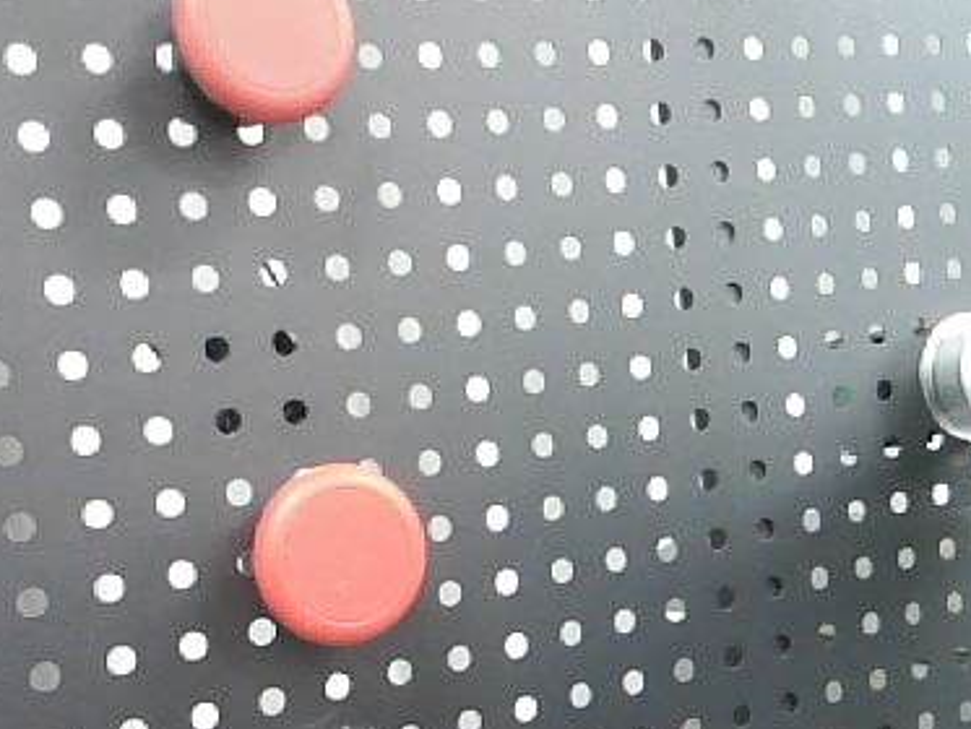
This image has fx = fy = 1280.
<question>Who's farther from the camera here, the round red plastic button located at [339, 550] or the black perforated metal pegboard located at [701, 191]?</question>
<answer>I'd go with the black perforated metal pegboard.</answer>
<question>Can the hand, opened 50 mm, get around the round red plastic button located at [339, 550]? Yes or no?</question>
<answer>Yes.</answer>
